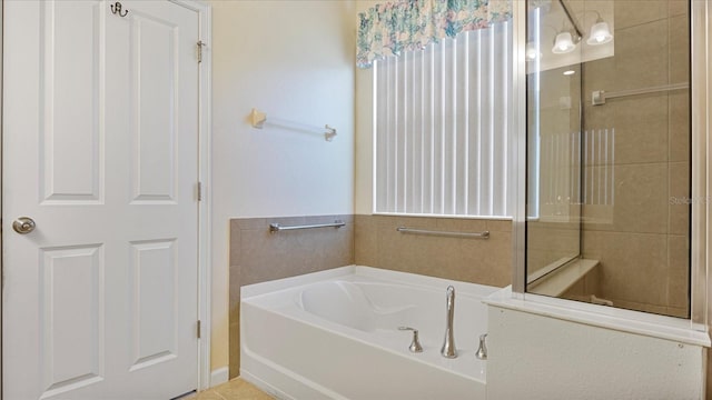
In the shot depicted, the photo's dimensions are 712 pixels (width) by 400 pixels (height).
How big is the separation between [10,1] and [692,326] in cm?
255

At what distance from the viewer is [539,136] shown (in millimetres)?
1543

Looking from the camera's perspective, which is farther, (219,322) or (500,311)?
(219,322)

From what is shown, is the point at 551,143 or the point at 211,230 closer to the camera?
the point at 551,143

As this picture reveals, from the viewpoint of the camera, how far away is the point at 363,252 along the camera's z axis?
3021mm

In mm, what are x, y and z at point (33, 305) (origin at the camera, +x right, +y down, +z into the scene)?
(-1310, 428, 1573)

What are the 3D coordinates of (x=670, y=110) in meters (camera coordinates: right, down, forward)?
(1.19, -0.34, 1.46)

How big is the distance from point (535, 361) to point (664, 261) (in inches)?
27.3

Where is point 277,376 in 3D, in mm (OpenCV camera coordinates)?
(-415, 933, 2047)

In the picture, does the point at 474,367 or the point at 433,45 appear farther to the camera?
the point at 433,45

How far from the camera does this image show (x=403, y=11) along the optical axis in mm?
2670

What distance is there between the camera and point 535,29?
4.90 feet

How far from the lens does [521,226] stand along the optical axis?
1373mm

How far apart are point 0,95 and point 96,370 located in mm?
1222

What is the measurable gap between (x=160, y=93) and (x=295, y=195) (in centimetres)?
99

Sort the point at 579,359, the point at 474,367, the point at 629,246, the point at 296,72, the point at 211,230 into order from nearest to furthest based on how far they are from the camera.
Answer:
the point at 579,359 < the point at 474,367 < the point at 629,246 < the point at 211,230 < the point at 296,72

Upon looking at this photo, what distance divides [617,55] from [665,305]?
48.9 inches

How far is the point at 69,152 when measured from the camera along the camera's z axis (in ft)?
5.45

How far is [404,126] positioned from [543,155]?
4.45 ft

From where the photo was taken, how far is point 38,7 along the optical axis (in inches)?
61.6

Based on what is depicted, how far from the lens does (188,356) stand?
2.07m

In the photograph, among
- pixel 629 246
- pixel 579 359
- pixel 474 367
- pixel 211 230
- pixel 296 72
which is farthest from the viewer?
pixel 296 72

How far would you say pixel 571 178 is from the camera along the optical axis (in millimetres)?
1899
